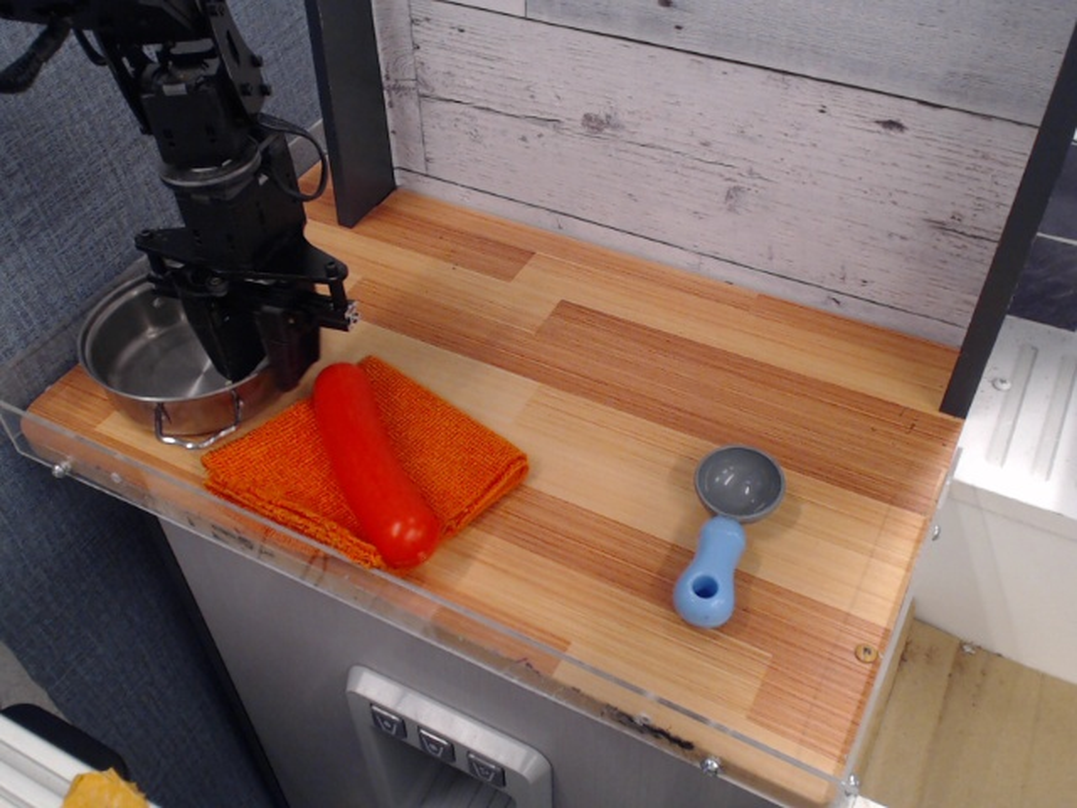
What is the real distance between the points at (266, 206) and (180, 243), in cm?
4.8
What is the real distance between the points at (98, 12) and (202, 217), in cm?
10.6
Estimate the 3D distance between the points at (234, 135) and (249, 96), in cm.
1.6
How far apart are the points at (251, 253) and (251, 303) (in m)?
0.03
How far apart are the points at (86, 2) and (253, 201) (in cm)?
13.4
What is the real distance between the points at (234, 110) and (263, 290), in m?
0.08
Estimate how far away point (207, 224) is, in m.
0.41
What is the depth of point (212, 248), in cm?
42.2
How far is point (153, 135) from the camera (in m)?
0.40
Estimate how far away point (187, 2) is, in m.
0.33
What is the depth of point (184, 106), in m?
0.38
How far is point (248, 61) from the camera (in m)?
0.39
